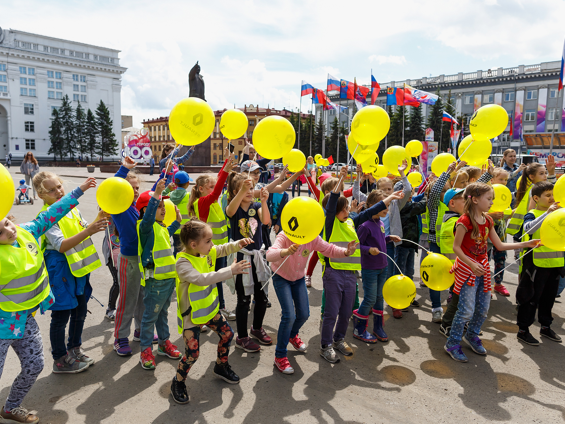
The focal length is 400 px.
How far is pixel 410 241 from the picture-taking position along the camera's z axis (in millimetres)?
4915

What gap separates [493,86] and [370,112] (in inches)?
2720

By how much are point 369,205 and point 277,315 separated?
1.89 metres

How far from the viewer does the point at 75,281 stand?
3.53m

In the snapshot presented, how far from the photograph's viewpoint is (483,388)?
3474 mm

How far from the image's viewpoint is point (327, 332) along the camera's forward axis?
3891 millimetres

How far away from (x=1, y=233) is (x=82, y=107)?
256ft

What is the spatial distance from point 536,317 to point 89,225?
5326 millimetres

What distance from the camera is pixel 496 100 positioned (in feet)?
207

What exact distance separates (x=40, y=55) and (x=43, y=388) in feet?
257

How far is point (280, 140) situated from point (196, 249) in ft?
6.13

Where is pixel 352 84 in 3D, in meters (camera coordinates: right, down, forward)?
(4.39, -8.06, 25.35)

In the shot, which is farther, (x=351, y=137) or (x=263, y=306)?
(x=351, y=137)

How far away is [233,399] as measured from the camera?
3.24 m

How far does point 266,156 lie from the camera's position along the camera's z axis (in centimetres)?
456

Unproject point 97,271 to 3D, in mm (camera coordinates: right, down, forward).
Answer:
(-3240, 1040, 6894)

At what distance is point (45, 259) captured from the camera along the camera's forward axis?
3380mm

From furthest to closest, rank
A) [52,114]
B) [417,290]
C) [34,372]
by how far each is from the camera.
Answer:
[52,114], [417,290], [34,372]

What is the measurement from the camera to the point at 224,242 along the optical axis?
4.56 metres

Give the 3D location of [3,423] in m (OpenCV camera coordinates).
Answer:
(-2.03, 1.54, 2.85)

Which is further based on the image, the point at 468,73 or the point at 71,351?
the point at 468,73

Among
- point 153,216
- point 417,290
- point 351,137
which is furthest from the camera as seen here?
point 417,290

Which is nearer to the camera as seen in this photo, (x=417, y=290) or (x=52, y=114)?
(x=417, y=290)
